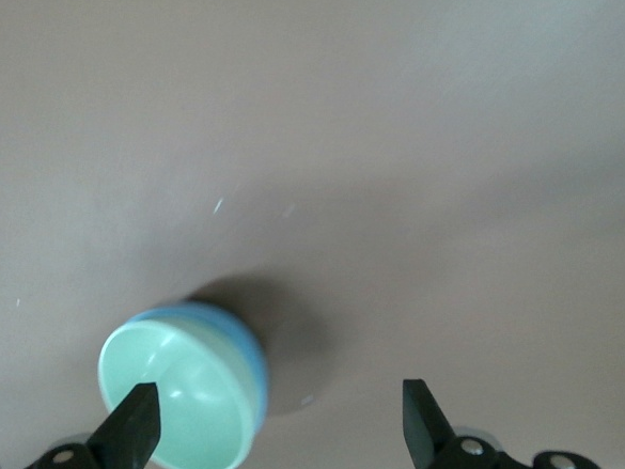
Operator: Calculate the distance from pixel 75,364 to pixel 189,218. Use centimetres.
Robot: Straight-line distance, pixel 75,364 to pixel 189,218: 20.4 cm.
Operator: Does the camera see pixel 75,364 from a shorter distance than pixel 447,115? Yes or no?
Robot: No.
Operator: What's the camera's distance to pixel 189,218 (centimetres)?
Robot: Pixel 189,218 sits 33.6 cm from the camera.
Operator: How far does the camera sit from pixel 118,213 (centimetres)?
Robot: Pixel 118,213 is at a depth of 34.8 cm.
